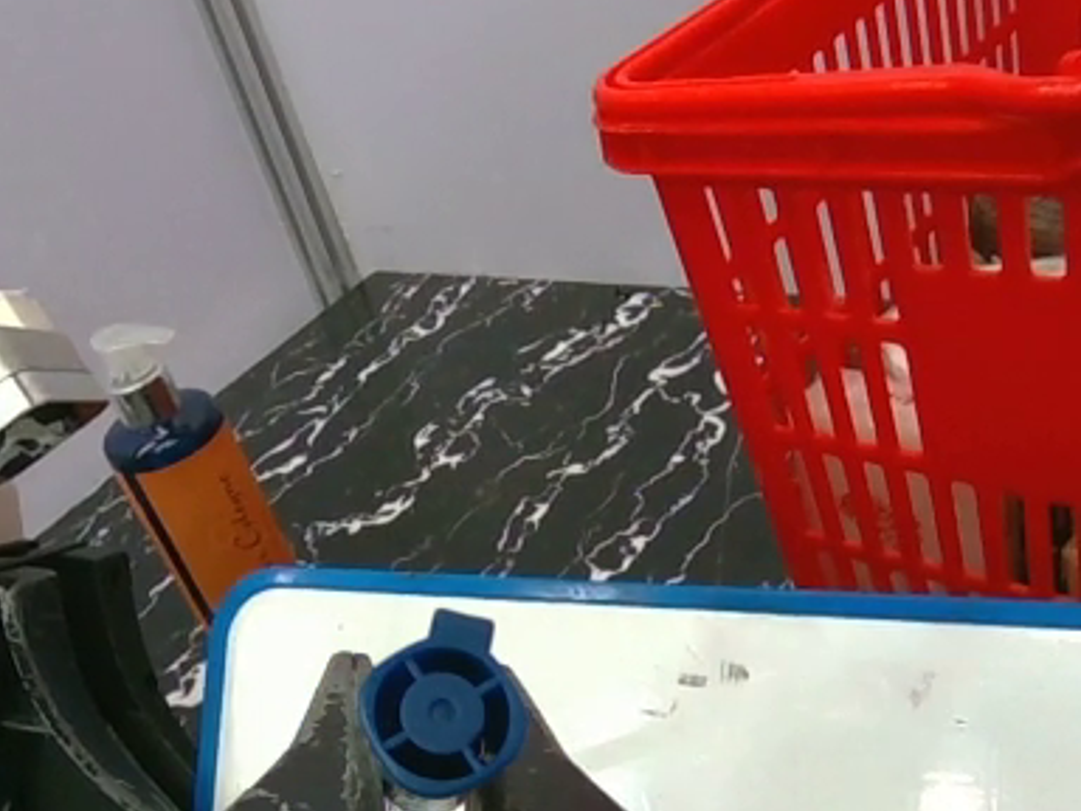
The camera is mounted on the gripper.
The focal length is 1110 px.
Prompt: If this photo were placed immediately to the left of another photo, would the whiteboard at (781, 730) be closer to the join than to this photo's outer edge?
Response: yes

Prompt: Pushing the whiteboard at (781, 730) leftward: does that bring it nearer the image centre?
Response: yes

